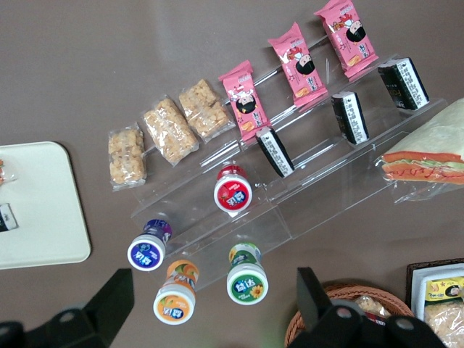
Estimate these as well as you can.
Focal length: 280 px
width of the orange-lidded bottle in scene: 5 cm
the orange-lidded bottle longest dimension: 9 cm
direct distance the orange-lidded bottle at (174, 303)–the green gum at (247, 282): 10 cm
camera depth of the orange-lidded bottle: 37 cm
